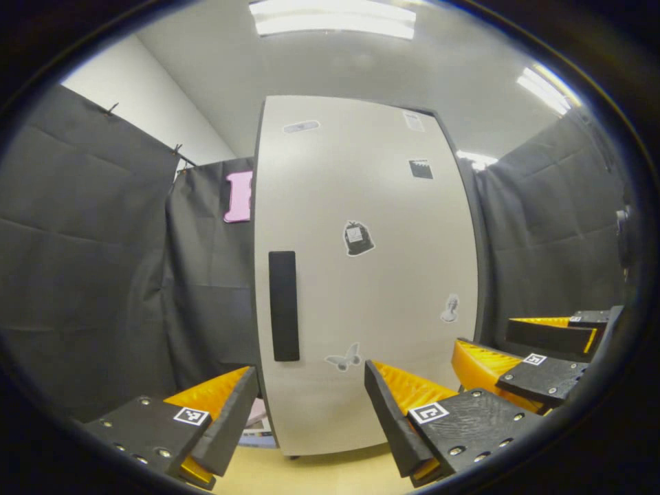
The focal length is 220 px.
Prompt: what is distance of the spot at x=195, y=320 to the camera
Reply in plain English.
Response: The spot at x=195, y=320 appears at a camera distance of 0.430 m.

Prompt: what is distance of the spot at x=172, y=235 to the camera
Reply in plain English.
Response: The spot at x=172, y=235 appears at a camera distance of 0.488 m.

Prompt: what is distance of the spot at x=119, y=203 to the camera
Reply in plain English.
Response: The spot at x=119, y=203 appears at a camera distance of 0.335 m.

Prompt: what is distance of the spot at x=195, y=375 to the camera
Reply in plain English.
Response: The spot at x=195, y=375 appears at a camera distance of 0.395 m.

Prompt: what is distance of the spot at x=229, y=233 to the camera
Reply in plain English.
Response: The spot at x=229, y=233 appears at a camera distance of 0.504 m.

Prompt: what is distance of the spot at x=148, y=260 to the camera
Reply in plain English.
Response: The spot at x=148, y=260 appears at a camera distance of 0.411 m.

